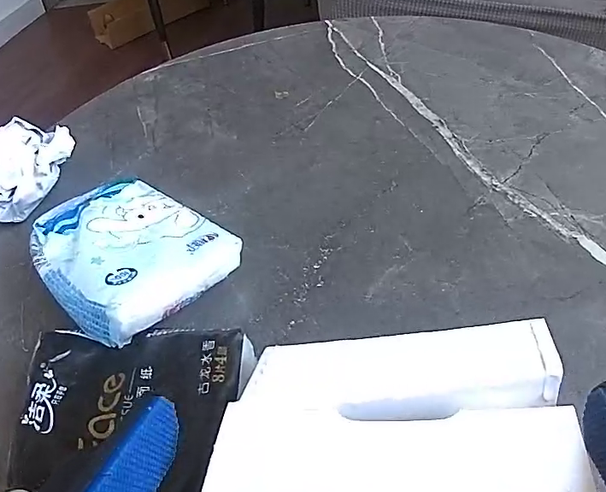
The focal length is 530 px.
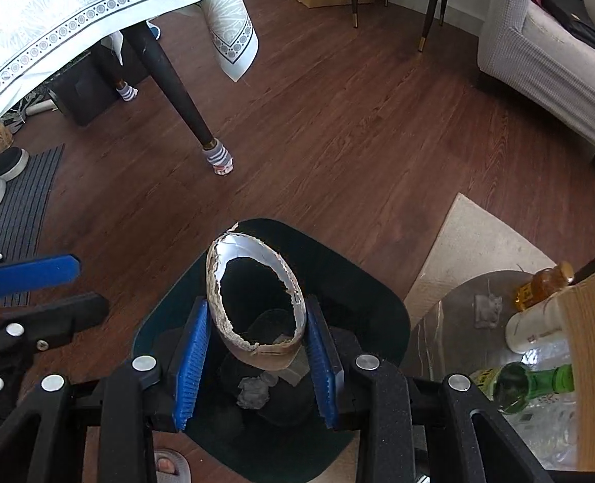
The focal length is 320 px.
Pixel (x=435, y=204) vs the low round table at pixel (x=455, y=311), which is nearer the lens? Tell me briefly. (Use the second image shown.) Going with the low round table at pixel (x=455, y=311).
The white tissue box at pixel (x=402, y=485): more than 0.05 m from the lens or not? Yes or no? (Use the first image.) Yes.
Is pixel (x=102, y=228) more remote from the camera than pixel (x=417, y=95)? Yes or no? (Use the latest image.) No.
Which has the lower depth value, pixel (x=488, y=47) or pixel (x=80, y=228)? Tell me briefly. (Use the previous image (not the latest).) Going with pixel (x=80, y=228).
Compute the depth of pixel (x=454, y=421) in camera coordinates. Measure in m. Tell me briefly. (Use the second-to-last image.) Around 0.097 m.
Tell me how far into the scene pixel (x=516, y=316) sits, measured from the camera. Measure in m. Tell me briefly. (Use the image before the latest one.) Roughly 0.161 m.
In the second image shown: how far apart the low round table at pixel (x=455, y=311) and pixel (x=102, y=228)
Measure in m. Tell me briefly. About 0.754 m apart.
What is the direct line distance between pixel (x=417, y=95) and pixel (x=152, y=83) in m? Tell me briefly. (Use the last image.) Estimated: 0.893 m.
